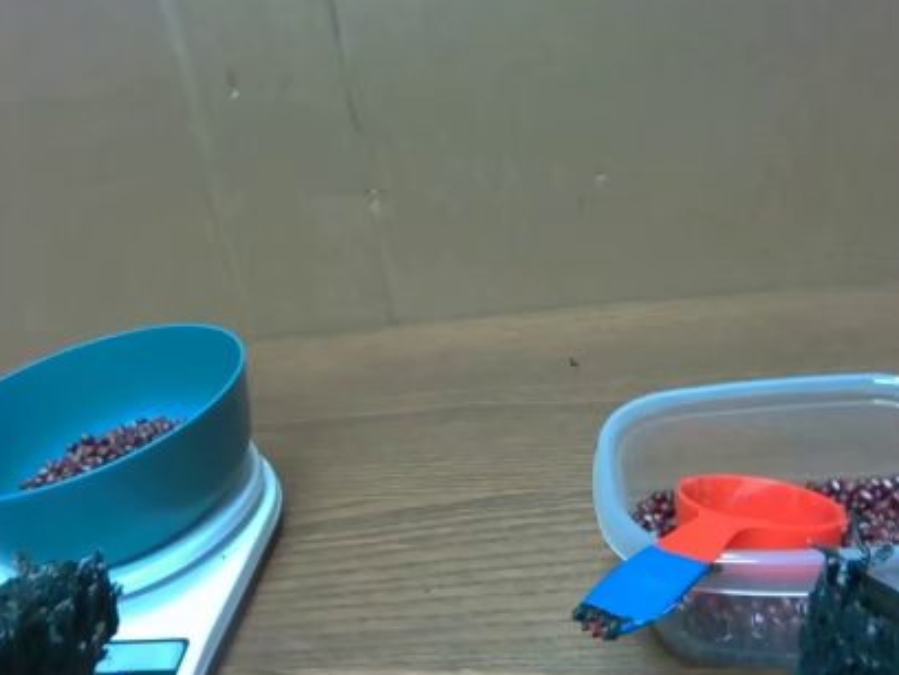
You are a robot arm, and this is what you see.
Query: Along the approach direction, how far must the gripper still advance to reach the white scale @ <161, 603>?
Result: 7 inches
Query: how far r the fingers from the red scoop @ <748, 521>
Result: 8 inches
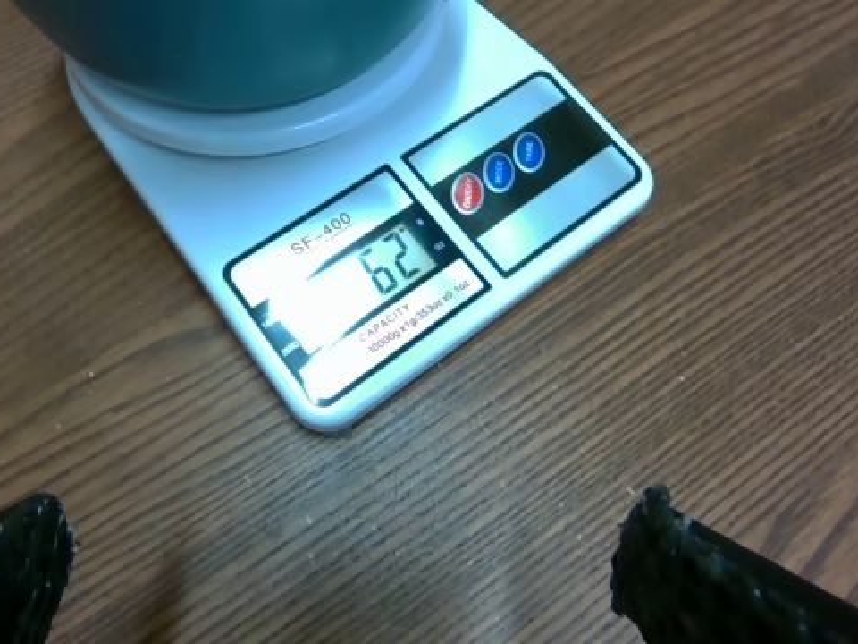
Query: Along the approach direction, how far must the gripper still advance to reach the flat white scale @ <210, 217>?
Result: 5 inches
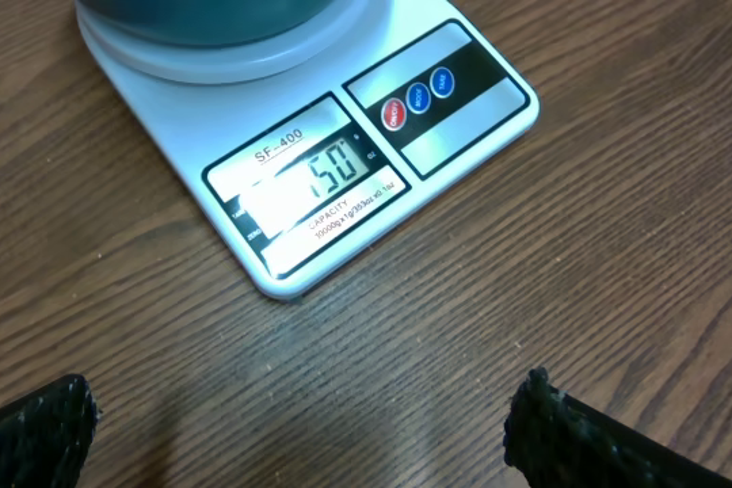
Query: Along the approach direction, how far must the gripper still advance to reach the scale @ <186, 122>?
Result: 5 inches
